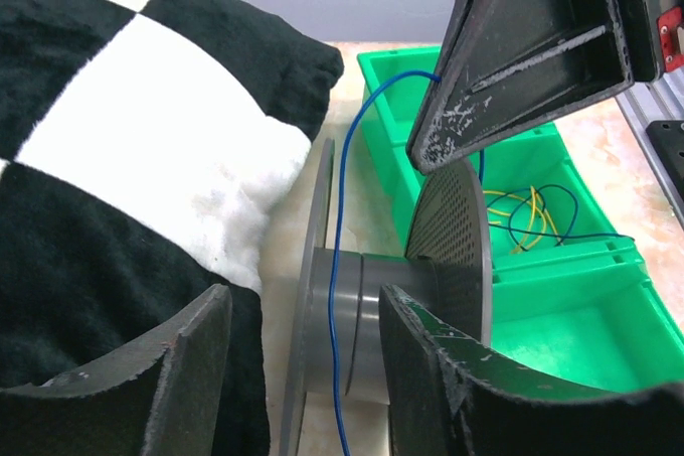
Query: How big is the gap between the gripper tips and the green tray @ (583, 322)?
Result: My estimate: 30.5 cm.
